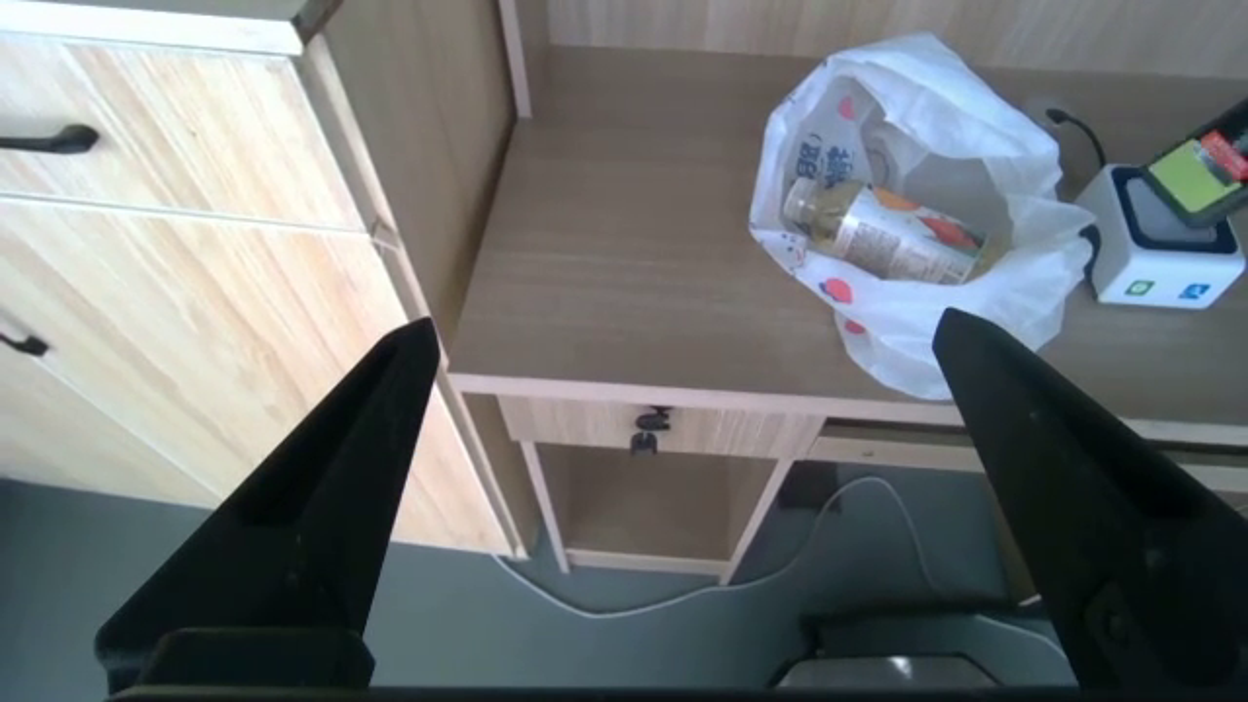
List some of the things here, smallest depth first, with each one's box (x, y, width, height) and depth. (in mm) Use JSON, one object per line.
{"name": "light wooden drawer cabinet", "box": [0, 33, 365, 197], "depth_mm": 395}
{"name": "clear plastic bottle", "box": [782, 177, 222, 108], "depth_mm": 535}
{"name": "white plastic bag", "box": [751, 33, 343, 367], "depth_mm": 588}
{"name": "light wooden drawer cabinet", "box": [499, 396, 324, 62], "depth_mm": 602}
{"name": "light wooden drawer cabinet", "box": [0, 199, 406, 298], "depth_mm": 609}
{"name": "light wooden drawer cabinet", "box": [0, 349, 218, 158], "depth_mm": 915}

